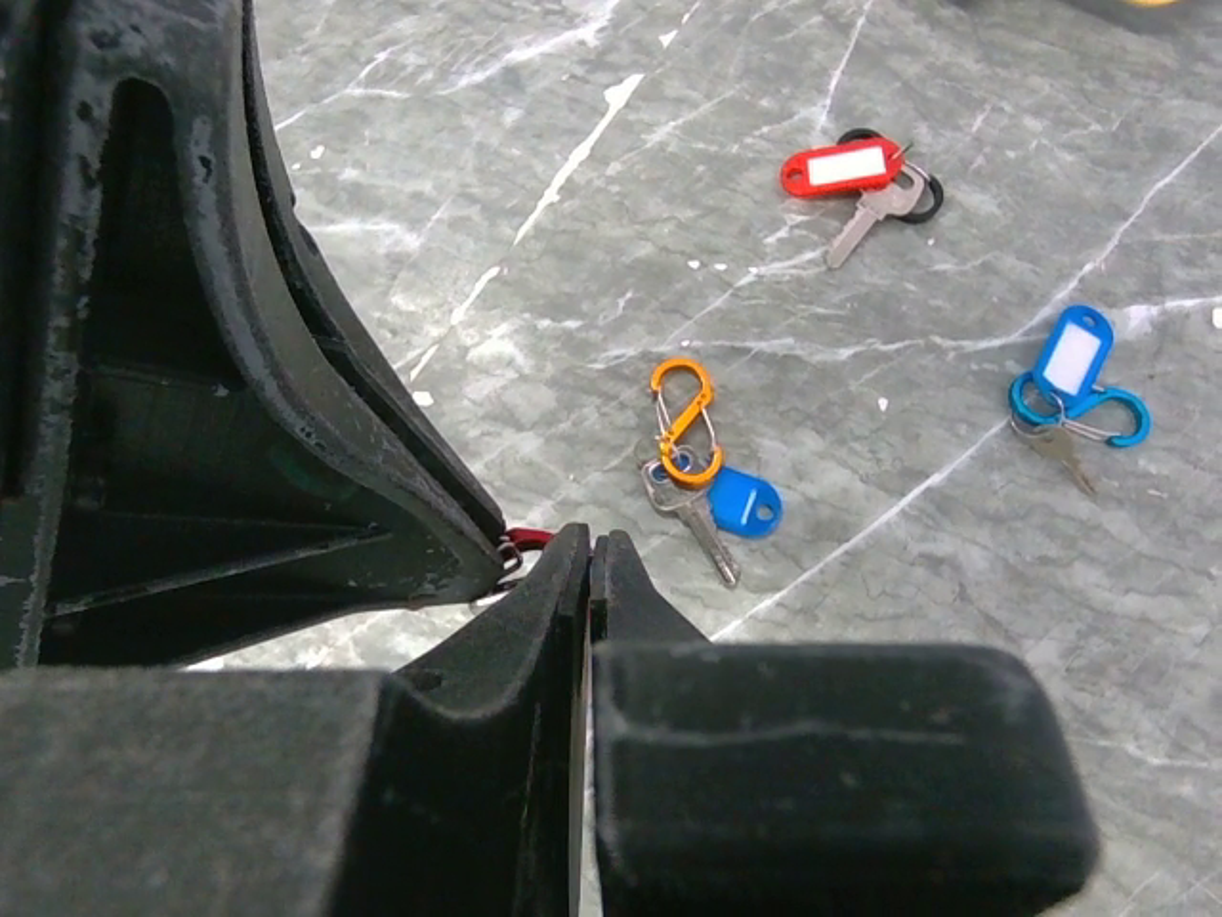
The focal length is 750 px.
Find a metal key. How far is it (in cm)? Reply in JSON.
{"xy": [898, 199], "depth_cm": 30.4}
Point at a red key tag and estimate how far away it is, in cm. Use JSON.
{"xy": [863, 163], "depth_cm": 30.4}
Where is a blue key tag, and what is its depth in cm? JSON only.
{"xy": [745, 505], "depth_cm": 27.5}
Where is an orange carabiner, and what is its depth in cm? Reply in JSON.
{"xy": [673, 430], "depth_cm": 27.8}
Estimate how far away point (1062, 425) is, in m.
0.278
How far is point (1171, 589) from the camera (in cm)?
26.4
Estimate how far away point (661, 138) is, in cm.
32.4
